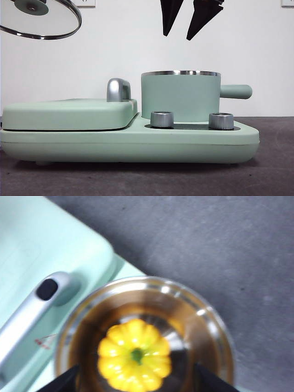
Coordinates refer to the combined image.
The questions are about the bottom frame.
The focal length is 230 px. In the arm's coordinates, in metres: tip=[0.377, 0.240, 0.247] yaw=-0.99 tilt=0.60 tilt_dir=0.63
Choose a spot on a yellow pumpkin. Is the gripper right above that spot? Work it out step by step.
Yellow pumpkin: pixel (134, 356)
Where the gripper would land: (139, 371)
Offset right in the image ≈ -0.005 m
Offset up in the image ≈ 0.014 m
Image right, in the arm's axes = (cos(yaw), sin(yaw)) = (cos(-0.99), sin(-0.99)) = (0.549, -0.836)
Image up, in the arm's axes = (-sin(yaw), cos(yaw)) = (0.836, 0.549)
Move = offset right · image right + offset up · image up = -0.005 · (0.549, -0.836) + 0.014 · (0.836, 0.549) = (0.009, 0.012) m
Target = tip + move = (0.377, 0.240) + (0.009, 0.012) = (0.386, 0.252) m
Distance to move = √(0.009² + 0.012²) = 0.015 m
Lined up (within 0.02 m)? 0.015 < 0.02, so yes
